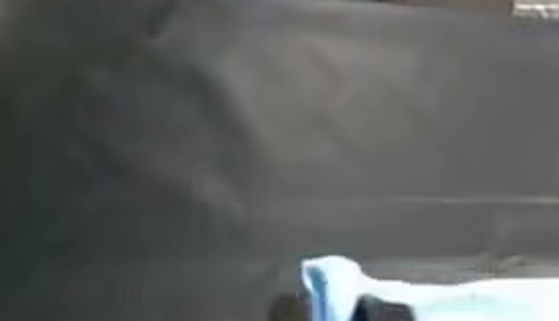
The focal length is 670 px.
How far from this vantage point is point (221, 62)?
0.33 m

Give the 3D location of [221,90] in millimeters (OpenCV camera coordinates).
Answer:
(-27, -33, 317)

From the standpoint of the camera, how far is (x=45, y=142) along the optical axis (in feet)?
0.91

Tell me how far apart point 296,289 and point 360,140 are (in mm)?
90

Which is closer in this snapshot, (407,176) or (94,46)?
(407,176)

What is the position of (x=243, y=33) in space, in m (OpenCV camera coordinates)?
(-0.018, -0.067, 0.355)

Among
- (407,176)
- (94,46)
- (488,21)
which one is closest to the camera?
(407,176)

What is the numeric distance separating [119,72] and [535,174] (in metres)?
0.20

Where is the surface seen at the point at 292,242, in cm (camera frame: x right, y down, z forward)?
(0.5, 3.1, 25.3)

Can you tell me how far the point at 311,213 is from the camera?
10.43 inches

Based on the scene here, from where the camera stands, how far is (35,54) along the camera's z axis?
1.053 ft

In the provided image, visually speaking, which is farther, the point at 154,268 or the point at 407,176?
the point at 407,176

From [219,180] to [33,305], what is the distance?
85 mm

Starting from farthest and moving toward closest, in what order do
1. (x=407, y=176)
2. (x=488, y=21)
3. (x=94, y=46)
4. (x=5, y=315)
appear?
1. (x=488, y=21)
2. (x=94, y=46)
3. (x=407, y=176)
4. (x=5, y=315)

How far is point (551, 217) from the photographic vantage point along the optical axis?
278mm

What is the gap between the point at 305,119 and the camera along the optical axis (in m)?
0.31

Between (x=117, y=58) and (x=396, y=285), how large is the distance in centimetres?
17.4

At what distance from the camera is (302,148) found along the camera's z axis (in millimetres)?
292

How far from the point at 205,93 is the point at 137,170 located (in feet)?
0.20

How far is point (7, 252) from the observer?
0.24m

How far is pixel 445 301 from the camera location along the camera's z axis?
0.829 feet
